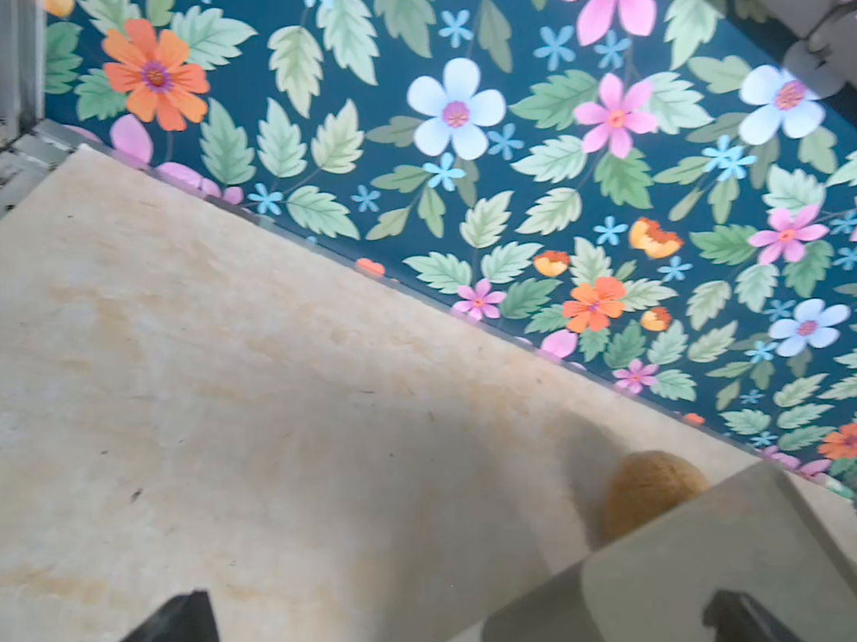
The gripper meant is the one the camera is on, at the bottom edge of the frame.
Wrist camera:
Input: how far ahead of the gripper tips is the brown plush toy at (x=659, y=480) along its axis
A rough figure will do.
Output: 29 cm from the fingertips.
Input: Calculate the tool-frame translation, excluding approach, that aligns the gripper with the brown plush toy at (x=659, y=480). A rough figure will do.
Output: It's 17 cm to the right and 23 cm down.
